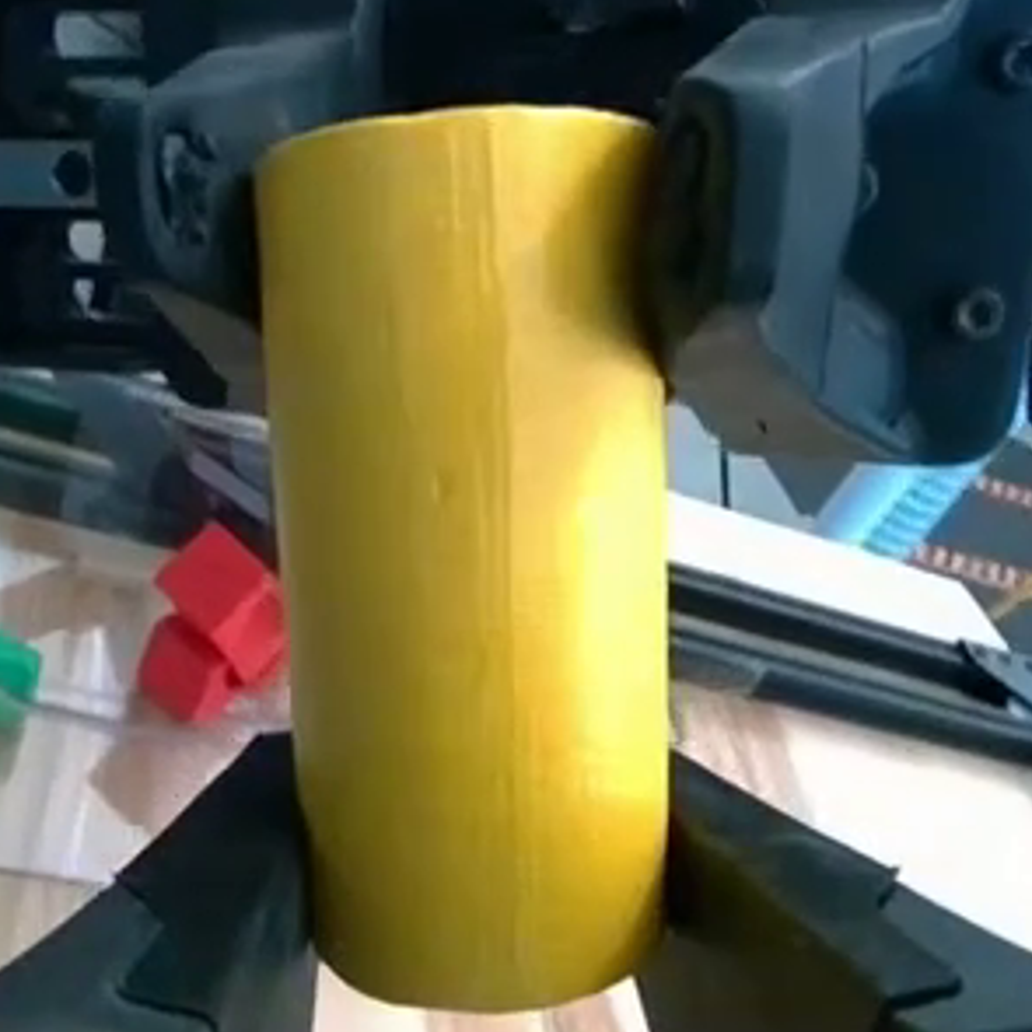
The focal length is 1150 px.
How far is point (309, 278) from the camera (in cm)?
7.7
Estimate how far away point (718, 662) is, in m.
0.56
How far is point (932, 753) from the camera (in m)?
0.60
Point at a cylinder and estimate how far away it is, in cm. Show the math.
Pixel: (484, 522)
Edge pixels: (451, 110), (496, 1012)
Size in the image = √((496 − 451)² + (1012 − 110)²) = 903 px
Physical size ≈ 6.1 cm
Depth = focal length × physical size / size in the image = 1150 × 6.1 / 903 = 7.8 cm
